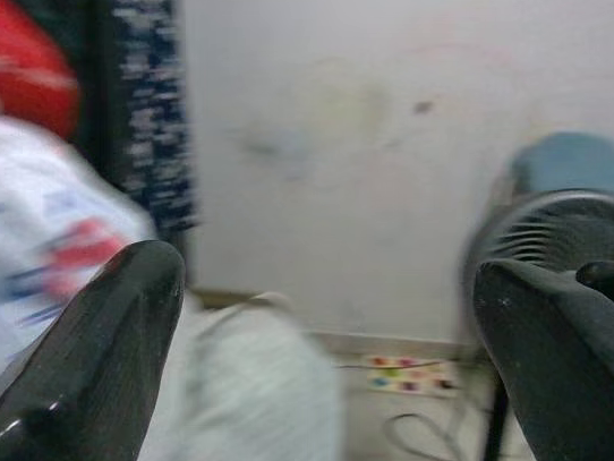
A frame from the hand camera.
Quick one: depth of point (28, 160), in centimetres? Roughly 36.0 cm
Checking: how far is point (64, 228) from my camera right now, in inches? Roughly 12.3 in
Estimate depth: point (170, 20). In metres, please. Roughly 1.110 m
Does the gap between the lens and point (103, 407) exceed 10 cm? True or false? False
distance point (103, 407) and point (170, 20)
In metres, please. Roughly 1.212 m
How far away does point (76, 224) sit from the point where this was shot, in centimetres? Roughly 32.8 cm
